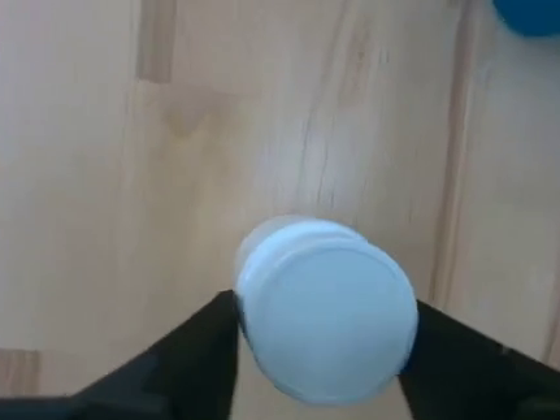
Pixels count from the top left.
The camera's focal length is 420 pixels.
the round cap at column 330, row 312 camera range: 0.087 m.
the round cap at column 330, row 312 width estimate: 0.035 m.
